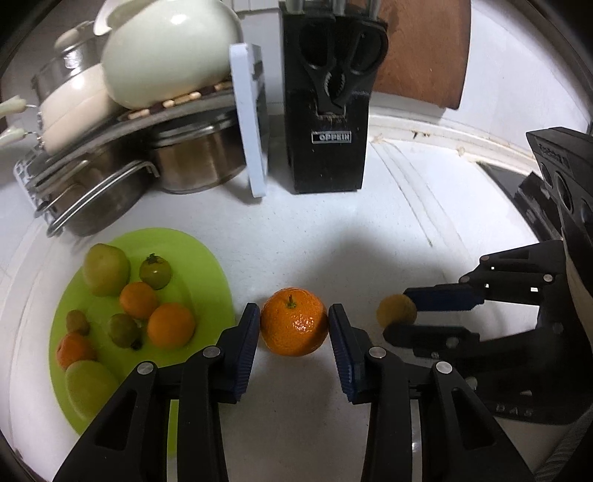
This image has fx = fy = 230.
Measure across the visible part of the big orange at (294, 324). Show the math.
Real size ≈ 3.8 cm
Endpoints: (293, 287), (295, 357)
Apparent size = √((295 − 293)² + (357 − 287)²) = 70 px
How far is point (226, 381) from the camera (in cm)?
6.7
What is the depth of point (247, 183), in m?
0.279
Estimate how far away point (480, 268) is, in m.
0.116
